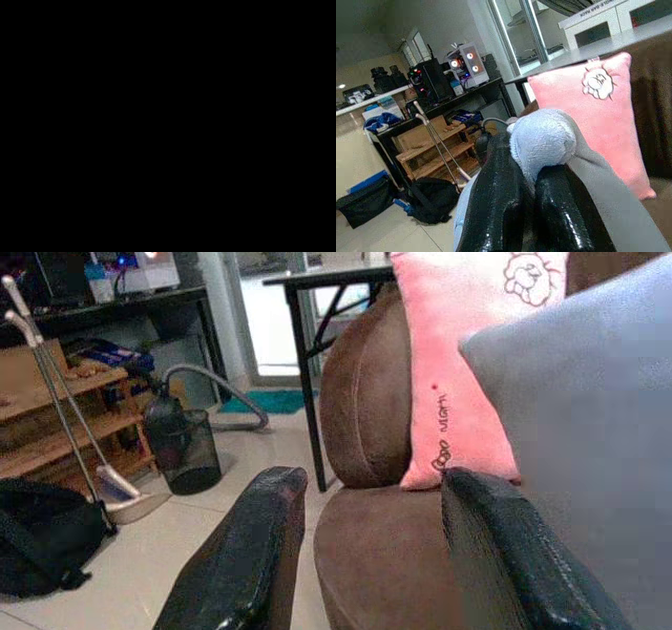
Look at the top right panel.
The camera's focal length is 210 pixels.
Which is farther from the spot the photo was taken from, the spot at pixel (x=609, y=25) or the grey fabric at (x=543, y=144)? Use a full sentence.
Checking the spot at pixel (x=609, y=25) against the grey fabric at (x=543, y=144), the farther from the camera turns out to be the spot at pixel (x=609, y=25).
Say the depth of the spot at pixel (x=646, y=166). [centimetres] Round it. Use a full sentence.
The z-distance from the camera to the spot at pixel (x=646, y=166) is 59 cm.
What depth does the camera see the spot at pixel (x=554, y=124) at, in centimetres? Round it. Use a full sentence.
Looking through the camera, the spot at pixel (x=554, y=124) is about 7 cm away.
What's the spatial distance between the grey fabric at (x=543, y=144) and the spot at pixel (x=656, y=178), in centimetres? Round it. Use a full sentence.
The distance separating the grey fabric at (x=543, y=144) and the spot at pixel (x=656, y=178) is roughly 68 cm.
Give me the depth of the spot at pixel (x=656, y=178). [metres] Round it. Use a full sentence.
The estimated depth of the spot at pixel (x=656, y=178) from the camera is 0.58 m.
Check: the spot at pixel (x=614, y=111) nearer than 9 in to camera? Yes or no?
no
